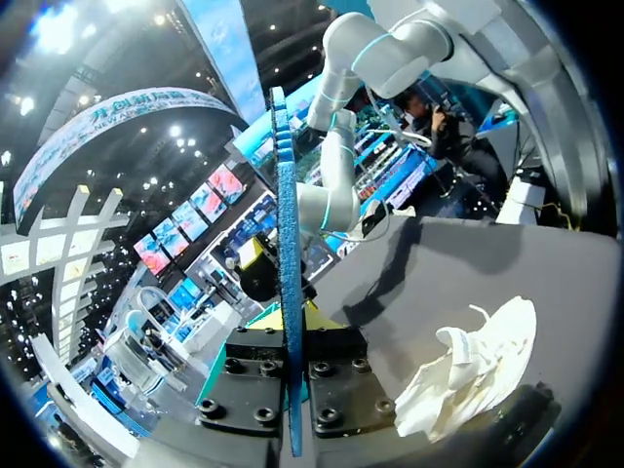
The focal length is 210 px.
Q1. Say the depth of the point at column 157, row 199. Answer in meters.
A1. 4.927 m

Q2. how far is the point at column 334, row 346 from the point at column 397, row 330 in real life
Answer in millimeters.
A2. 405 mm

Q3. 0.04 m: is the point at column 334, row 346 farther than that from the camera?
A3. yes

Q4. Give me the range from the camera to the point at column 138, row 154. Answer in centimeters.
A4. 330.8 cm

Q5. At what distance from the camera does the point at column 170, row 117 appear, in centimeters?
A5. 323.1 cm

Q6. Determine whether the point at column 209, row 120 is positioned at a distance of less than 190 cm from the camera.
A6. no

